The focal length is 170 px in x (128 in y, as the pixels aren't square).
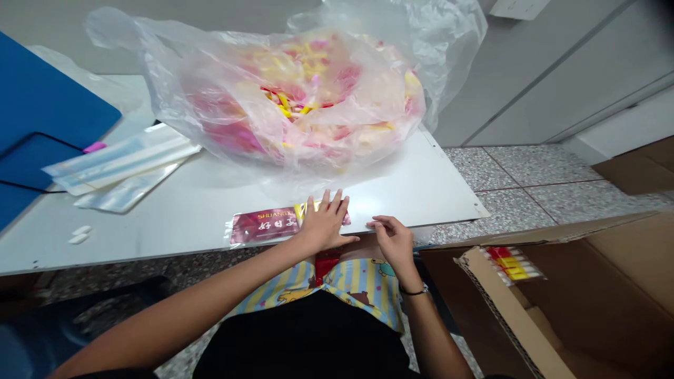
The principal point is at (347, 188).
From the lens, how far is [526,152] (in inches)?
66.84

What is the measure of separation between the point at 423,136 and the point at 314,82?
1.273ft

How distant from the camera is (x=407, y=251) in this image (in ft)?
0.91

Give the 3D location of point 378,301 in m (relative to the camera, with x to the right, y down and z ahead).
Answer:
(0.063, 0.309, 0.341)

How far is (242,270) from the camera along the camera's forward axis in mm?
218

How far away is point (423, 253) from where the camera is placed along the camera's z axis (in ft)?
1.77

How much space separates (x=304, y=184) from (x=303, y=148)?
9.5cm

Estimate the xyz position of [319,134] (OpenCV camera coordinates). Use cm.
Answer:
(-5.9, -15.0, 34.4)

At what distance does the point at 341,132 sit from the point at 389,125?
106 mm

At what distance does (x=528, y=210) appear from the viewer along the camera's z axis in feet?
4.25

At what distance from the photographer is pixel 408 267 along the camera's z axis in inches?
10.54

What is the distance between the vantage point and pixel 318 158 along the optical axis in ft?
1.12

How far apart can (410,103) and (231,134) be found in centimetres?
38.6

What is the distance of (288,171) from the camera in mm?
316

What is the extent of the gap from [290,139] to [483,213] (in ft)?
1.60

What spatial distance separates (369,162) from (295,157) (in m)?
0.16

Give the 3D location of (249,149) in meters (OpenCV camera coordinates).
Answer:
(-0.210, -0.112, 0.353)

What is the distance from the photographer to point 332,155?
1.153 feet
